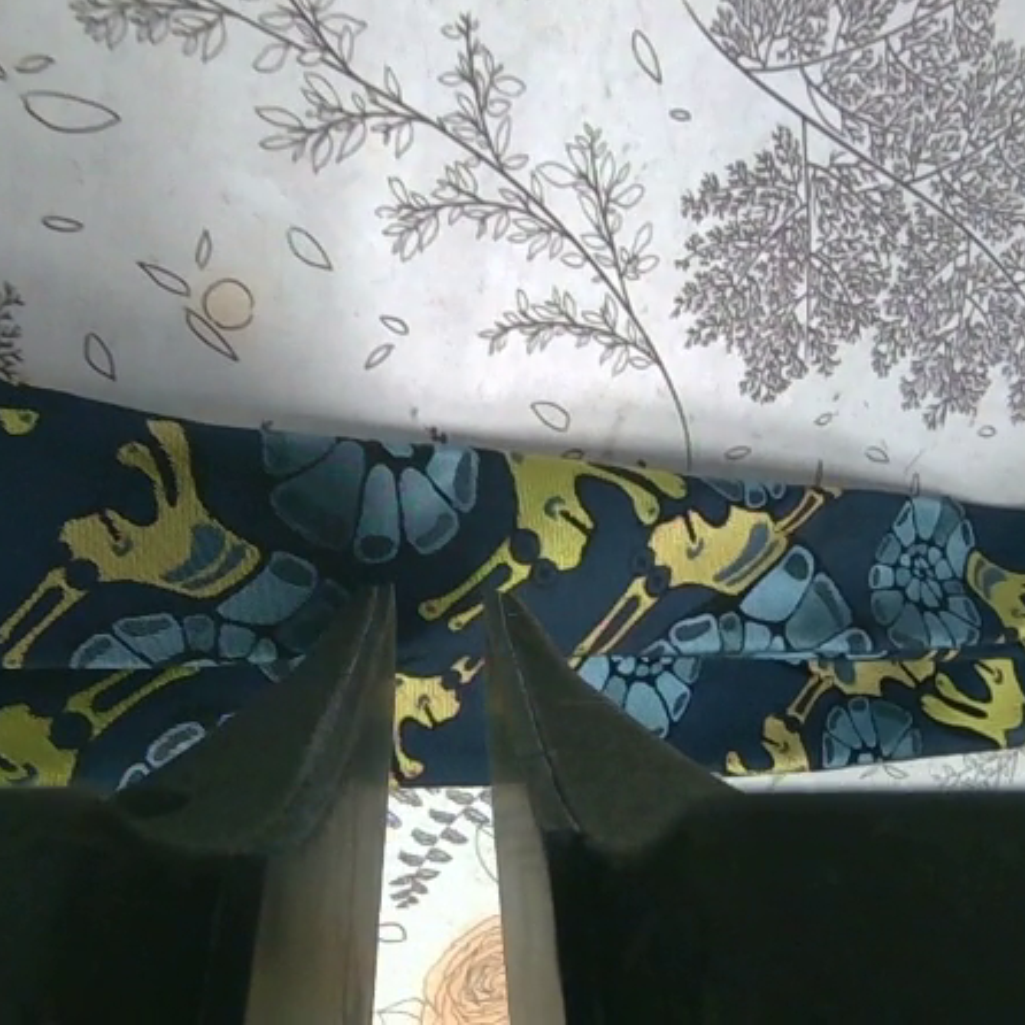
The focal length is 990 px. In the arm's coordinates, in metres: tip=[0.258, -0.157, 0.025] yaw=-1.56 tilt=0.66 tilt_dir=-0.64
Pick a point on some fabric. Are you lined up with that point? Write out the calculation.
Fabric: at (856, 203)
Where the gripper would land, going straight down: (418, 581)
Gap right in the image ≈ 0.094 m
Gap up in the image ≈ 0.054 m
Image right, in the arm's axes = (cos(yaw), sin(yaw)) = (cos(-1.56), sin(-1.56)) = (0.011, -1.000)
Image up, in the arm's axes = (-sin(yaw), cos(yaw)) = (1.000, 0.011)
Move = gap right × image right + gap up × image up = 0.094 × (0.011, -1.000) + 0.054 × (1.000, 0.011) = (0.055, -0.093) m
Goal = tip + move = (0.258, -0.157) + (0.055, -0.093) = (0.313, -0.250) m
Distance to move = √(0.055² + (-0.093)²) = 0.108 m
Lined up (within 0.02 m)? 0.108 ≥ 0.02, so no
